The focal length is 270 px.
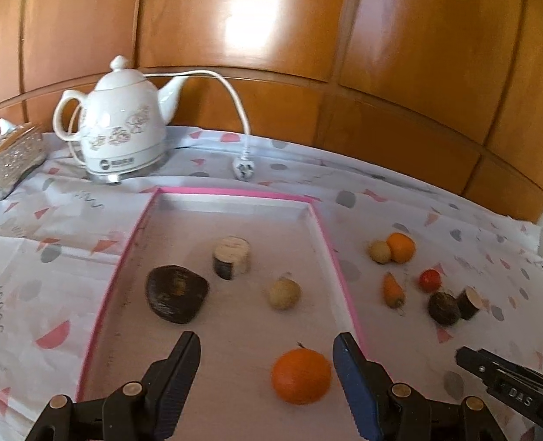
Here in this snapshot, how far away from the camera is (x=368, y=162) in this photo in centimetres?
52.1

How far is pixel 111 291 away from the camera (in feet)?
0.558

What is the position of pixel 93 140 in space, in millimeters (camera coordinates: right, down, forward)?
(-256, -129, 317)

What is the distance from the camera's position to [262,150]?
0.478m

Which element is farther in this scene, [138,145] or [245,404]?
[138,145]

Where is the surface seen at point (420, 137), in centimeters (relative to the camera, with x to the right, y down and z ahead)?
(30.6, -18.4, 47.7)

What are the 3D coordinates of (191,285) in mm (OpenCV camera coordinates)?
(-60, 48, 190)

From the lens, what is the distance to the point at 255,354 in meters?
0.175

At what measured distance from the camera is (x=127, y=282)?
0.200 m

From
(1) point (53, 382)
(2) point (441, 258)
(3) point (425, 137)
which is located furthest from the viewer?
(3) point (425, 137)

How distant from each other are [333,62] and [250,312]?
442 mm

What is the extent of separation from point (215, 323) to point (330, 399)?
0.104 m

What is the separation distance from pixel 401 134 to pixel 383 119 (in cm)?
5.0

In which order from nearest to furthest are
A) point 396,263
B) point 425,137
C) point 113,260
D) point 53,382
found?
point 53,382
point 113,260
point 396,263
point 425,137

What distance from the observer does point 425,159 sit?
50.1cm

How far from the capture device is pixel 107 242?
0.249 meters

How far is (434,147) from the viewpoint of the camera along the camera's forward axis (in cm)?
48.3

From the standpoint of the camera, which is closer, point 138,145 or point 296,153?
point 138,145

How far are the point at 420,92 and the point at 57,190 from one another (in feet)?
2.151

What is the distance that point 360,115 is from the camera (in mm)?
470

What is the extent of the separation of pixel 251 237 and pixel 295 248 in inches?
1.91

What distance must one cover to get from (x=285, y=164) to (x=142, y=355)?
387 mm
